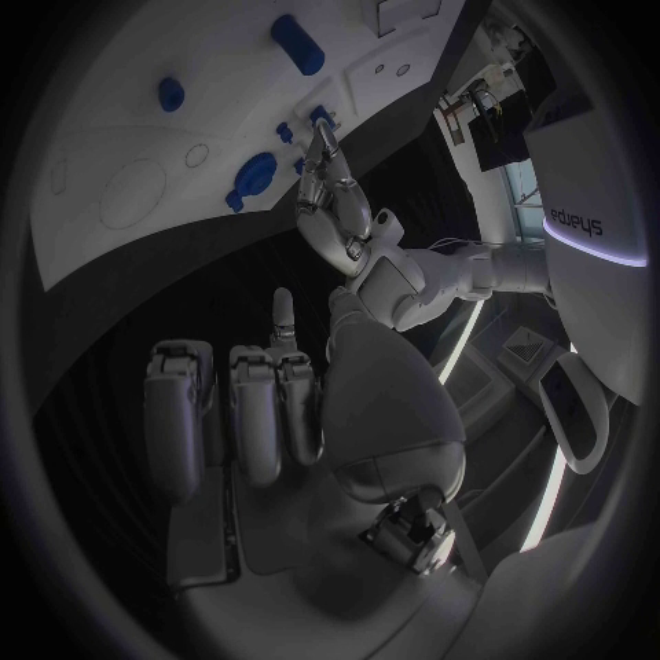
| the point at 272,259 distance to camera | 29.6 inches. |
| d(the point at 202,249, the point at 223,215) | 3.2 inches. |
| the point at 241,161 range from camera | 6.6 inches. |
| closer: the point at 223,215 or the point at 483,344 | The point at 223,215. |
